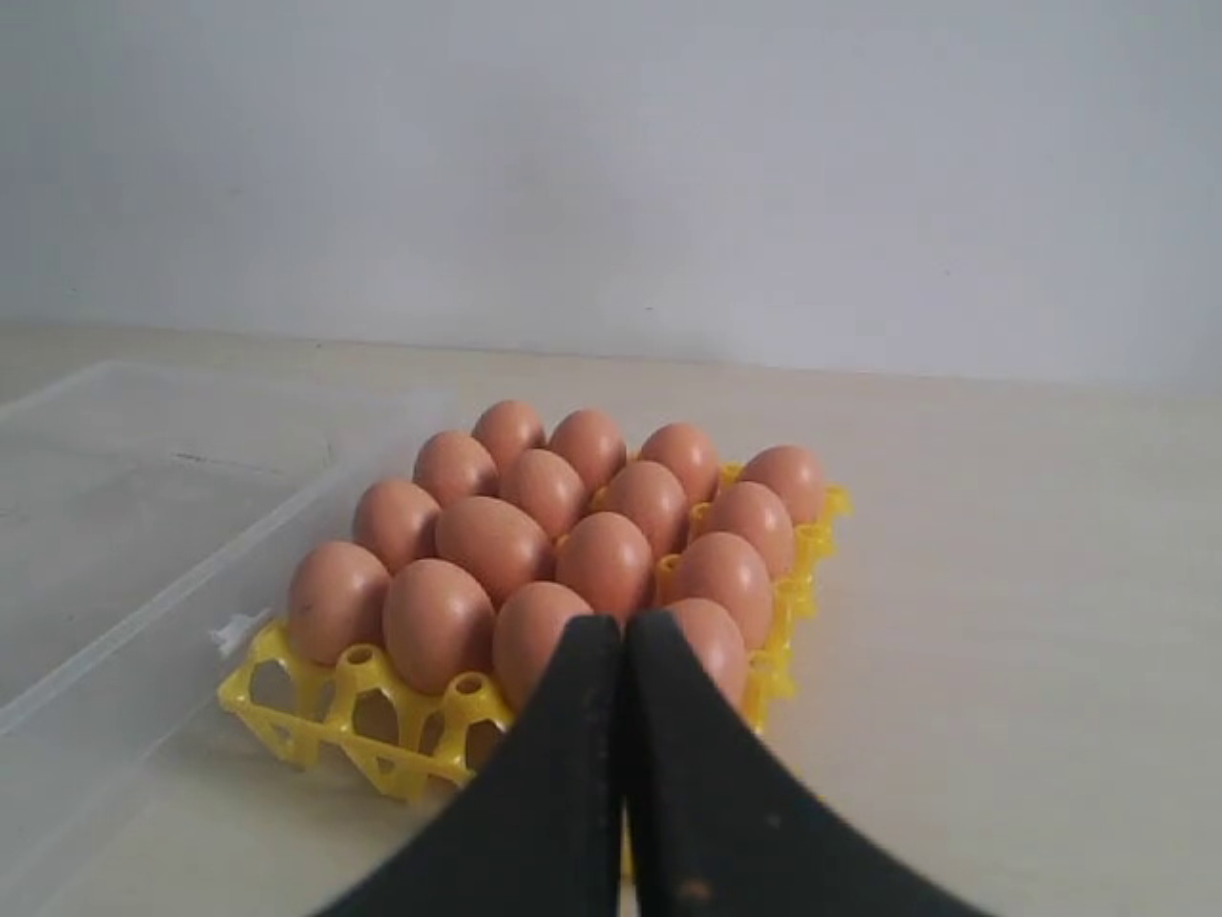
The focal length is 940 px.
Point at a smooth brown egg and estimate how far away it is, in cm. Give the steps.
Position in the image: (440, 616)
Opposite edges: (438, 560), (438, 694)
Apparent size = 694 - 560 = 134 px
Actual size ≈ 4.9 cm
Depth = focal length × actual size / apparent size = 940 × 4.9 / 134 = 34.4 cm
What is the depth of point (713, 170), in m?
0.659
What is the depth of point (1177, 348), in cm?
64.8
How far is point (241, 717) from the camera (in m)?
0.364
